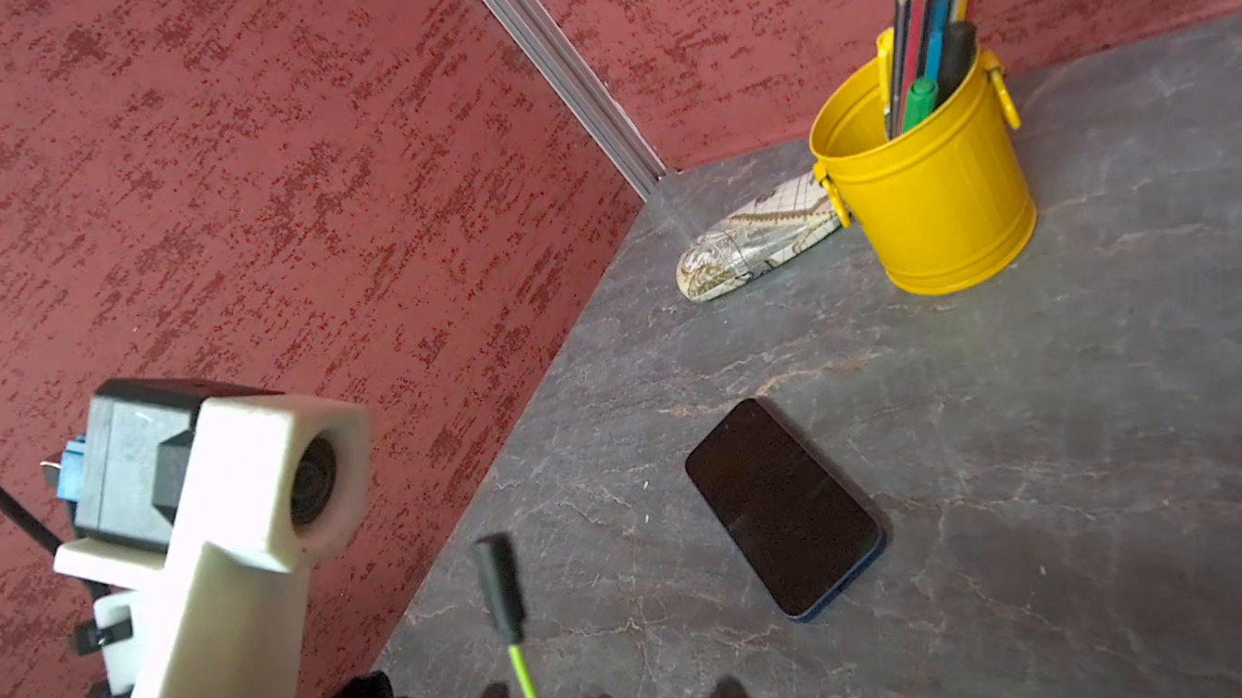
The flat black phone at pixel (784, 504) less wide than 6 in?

yes

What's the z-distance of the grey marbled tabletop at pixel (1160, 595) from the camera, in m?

0.247 m

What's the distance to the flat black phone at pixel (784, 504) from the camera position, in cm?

37.7 cm

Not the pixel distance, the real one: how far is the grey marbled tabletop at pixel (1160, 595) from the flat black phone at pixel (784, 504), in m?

0.172 m

